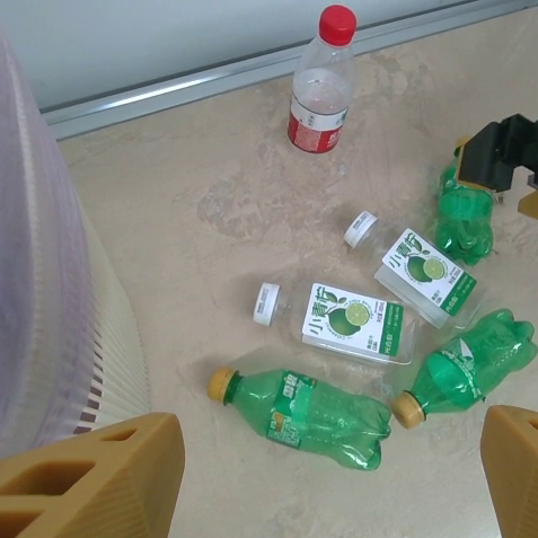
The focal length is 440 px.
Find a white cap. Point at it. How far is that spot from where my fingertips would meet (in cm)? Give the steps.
Where the fingertips would meet: at (328, 428), depth ≈ 9.4 cm
White cap: at (363, 222), depth ≈ 46.2 cm
Ahead = object depth - fingertip depth = 46.2 - 9.4 = 36.8 cm
Right of the fingertips ≈ 4.0 cm
Down from the fingertips ≈ -8.1 cm
Straight-line distance = √(ahead² + right² + down²) = √(36.8² + 4.0² + (-8.1)²) = 37.9 cm
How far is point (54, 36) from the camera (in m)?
0.486
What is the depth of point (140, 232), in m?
0.458
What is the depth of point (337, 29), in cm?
37.6
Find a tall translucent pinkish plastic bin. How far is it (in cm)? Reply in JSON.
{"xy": [67, 358], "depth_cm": 15.1}
